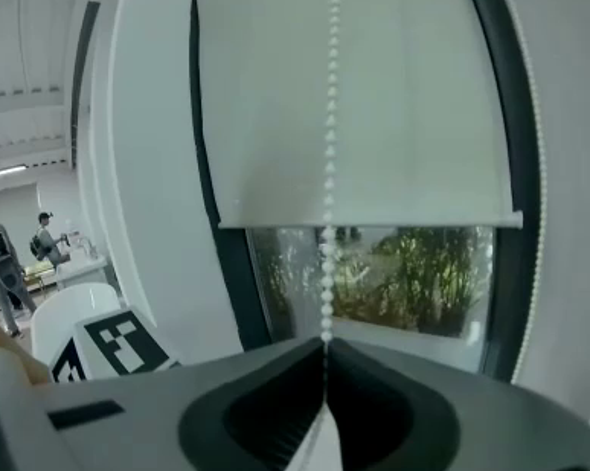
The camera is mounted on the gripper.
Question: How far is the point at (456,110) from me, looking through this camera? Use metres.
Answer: Roughly 0.251 metres.

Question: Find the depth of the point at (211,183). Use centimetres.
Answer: 68.2 centimetres or so.

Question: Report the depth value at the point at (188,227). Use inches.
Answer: Close to 26.2 inches.

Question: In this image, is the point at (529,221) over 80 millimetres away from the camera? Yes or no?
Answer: yes

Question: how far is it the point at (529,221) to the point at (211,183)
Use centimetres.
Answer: Around 74.4 centimetres, point to point.

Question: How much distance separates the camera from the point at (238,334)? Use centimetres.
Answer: 79.5 centimetres, roughly.

